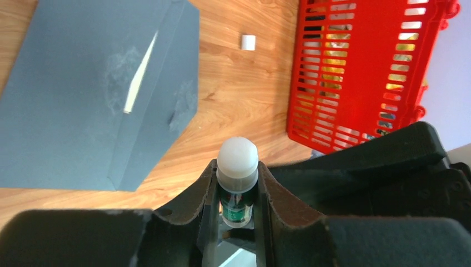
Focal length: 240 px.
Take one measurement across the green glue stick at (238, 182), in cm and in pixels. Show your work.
Physical span ≈ 1.7 cm
Opposite edges: (218, 182), (256, 182)
Apparent span = 256 - 218 = 38 px
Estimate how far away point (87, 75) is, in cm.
20.1
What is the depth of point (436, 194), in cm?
12.5
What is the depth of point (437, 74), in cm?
61.1
